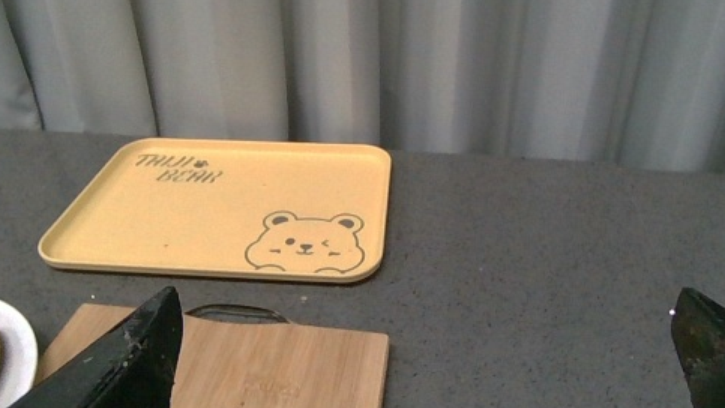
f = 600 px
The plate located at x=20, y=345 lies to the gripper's left.
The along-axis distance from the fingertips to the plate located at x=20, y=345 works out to 22 centimeters.
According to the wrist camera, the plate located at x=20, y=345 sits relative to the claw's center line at 24 centimeters down.
